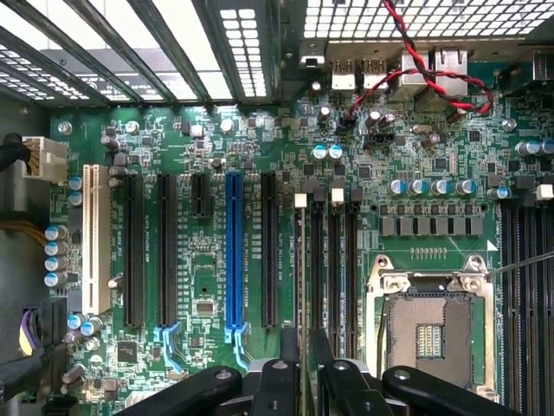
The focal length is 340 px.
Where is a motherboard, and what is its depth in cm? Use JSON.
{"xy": [220, 227], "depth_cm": 20.7}
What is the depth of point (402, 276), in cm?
20.1
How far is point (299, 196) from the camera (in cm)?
18.7
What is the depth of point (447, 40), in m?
0.169
